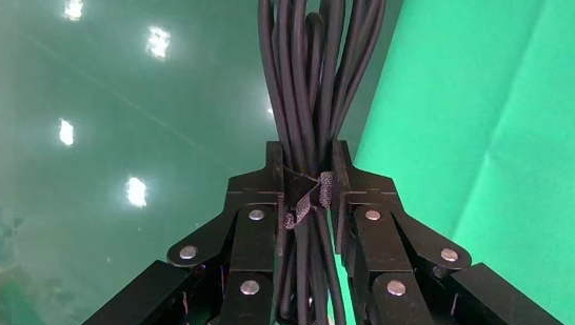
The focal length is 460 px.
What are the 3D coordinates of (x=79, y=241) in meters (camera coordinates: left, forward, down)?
(0.413, 0.907, 0.157)

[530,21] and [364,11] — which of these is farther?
[530,21]

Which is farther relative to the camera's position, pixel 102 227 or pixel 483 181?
pixel 102 227

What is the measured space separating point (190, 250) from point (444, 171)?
1.148ft

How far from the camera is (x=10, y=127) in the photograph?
1.01 metres

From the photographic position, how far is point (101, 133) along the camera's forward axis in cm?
77.4

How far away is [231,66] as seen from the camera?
1.821 ft

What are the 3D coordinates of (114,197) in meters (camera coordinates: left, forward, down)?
(0.299, 0.789, 0.060)

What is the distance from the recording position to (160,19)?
61.9 cm

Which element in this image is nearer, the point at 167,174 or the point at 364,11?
the point at 364,11

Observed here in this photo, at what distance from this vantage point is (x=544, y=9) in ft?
1.13

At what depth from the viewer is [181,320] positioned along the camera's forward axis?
0.10 meters

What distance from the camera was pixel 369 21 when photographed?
149 millimetres

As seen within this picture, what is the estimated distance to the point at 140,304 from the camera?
0.305ft

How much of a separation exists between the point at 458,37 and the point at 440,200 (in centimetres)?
14.7

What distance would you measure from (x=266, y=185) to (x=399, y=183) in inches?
12.88

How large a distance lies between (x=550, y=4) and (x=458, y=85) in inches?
3.56

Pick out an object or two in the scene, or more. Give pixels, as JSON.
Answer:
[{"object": "data cable", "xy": [322, 49]}]
